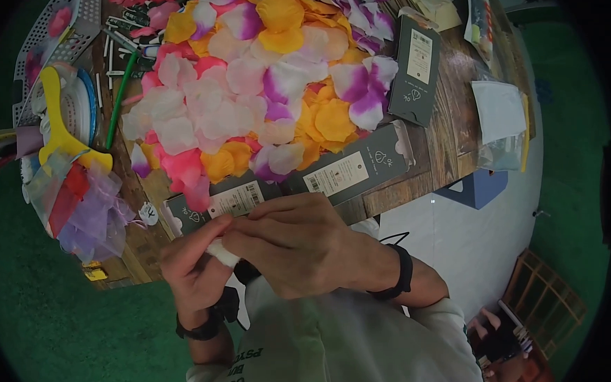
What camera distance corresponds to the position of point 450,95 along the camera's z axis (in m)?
0.243

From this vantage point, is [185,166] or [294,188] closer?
[185,166]

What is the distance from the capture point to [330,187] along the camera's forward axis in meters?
0.254

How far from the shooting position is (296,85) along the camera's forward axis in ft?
0.642

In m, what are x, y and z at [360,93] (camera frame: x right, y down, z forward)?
(0.063, -0.109, 0.217)

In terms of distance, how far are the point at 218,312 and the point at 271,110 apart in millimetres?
260

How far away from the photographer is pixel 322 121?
223 mm

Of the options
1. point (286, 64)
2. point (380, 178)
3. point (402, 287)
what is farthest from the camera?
point (380, 178)

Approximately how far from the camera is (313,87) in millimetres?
214

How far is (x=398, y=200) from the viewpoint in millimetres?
289

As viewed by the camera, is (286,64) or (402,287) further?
(402,287)

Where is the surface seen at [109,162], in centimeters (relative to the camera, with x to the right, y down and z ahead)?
(-28.9, -4.5, 21.6)

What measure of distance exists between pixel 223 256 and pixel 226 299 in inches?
5.31

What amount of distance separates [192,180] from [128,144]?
0.133 meters

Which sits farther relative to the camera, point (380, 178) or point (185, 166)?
point (380, 178)

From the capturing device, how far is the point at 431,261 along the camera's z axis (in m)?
1.314

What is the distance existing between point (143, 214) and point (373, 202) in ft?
1.122

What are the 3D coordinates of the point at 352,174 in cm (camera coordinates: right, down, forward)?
(5.6, -2.0, 25.1)

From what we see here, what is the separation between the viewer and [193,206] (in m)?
0.231

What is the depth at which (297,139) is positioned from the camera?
0.782 ft

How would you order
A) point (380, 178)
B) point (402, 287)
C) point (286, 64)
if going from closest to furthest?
point (286, 64) < point (402, 287) < point (380, 178)

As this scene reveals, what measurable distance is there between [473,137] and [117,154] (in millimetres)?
563

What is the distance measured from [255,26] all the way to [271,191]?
0.615 ft
